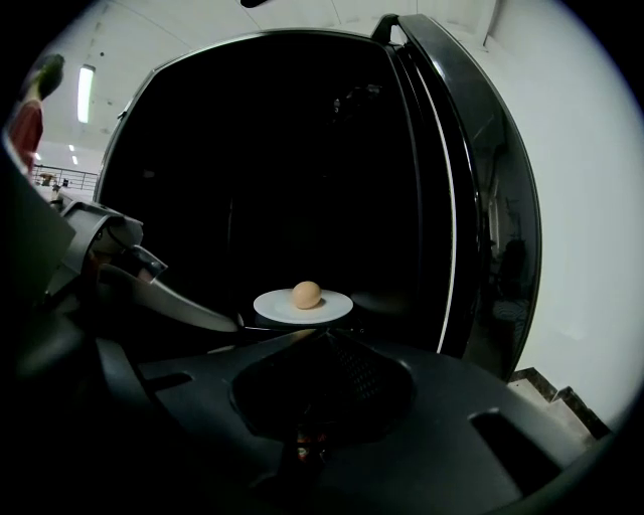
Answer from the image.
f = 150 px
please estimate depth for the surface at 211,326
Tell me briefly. About 3.0 in.
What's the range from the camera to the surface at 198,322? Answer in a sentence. The depth is 2.8 in.
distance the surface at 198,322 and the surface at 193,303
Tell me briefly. 0.5 in or so.
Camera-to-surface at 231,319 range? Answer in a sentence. It's about 3.6 in away.
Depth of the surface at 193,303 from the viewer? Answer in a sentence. I'd estimate 2.9 in.
